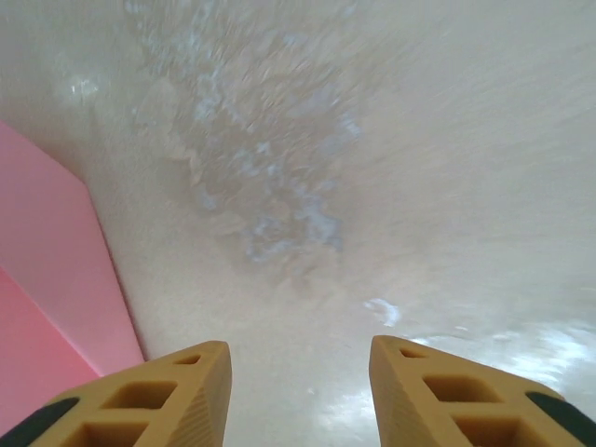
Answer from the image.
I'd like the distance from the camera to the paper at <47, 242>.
140 mm
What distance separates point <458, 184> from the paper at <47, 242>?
163 mm
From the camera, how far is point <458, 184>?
143 mm
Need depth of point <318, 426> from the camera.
161 mm
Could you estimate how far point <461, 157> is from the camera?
143 mm
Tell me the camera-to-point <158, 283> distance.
170 mm
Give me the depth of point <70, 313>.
142 mm
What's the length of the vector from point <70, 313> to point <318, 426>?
115 mm
